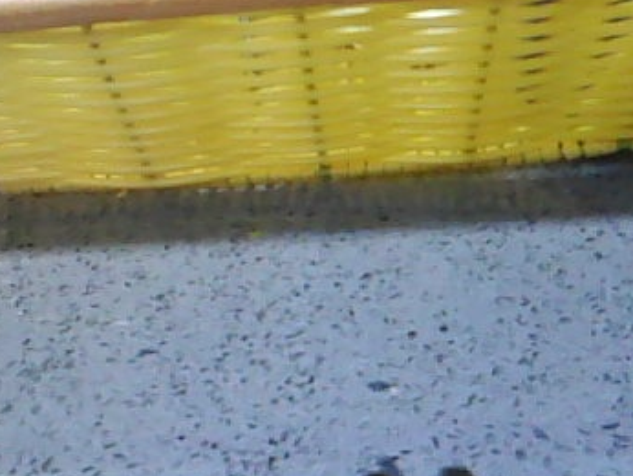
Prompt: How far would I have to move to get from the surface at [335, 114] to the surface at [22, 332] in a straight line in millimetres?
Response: around 90 millimetres

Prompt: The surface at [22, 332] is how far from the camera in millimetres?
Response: around 217 millimetres

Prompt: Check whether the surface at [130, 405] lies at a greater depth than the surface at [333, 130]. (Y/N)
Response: N

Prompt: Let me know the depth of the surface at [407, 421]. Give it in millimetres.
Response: around 180 millimetres

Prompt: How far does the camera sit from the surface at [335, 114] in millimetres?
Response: around 223 millimetres

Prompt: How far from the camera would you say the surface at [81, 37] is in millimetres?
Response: around 199 millimetres

